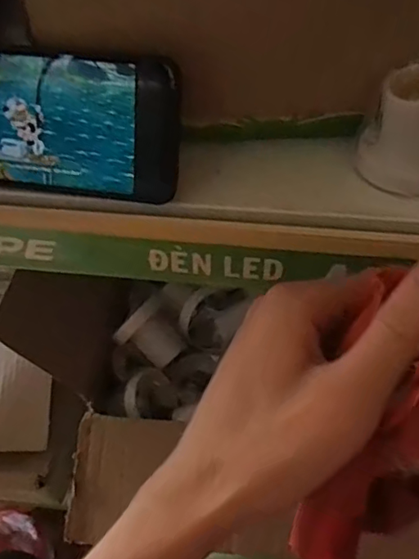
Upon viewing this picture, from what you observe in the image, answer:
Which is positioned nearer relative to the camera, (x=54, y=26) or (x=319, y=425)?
(x=319, y=425)

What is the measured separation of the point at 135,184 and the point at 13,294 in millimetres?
159

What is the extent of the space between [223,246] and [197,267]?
2.2 centimetres

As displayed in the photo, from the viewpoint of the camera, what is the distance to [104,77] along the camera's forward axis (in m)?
0.31

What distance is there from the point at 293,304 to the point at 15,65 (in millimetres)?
213

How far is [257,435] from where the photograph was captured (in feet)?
0.66

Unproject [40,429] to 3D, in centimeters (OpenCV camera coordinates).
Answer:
(-17.8, 15.8, 57.7)

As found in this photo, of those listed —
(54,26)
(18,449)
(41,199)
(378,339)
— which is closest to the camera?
(378,339)

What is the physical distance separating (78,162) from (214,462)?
198 mm

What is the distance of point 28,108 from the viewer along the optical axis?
1.048 ft

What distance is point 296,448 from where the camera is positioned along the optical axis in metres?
0.20

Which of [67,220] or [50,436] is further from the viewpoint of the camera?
[50,436]

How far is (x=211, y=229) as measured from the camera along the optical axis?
0.33 meters

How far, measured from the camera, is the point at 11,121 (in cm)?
32.3

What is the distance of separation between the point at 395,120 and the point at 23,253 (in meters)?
0.23

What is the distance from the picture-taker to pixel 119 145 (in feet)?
1.04

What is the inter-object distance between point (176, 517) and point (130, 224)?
0.585 ft

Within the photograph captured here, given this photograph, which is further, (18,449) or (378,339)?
(18,449)

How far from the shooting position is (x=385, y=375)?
0.631 ft

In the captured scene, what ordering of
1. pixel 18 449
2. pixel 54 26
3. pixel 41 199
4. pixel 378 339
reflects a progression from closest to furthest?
pixel 378 339 < pixel 54 26 < pixel 41 199 < pixel 18 449

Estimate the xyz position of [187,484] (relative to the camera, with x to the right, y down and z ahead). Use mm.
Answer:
(-8, 79, 210)

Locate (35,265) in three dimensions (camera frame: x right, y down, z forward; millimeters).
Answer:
(-111, -9, 355)

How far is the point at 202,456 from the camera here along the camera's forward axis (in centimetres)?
21.1
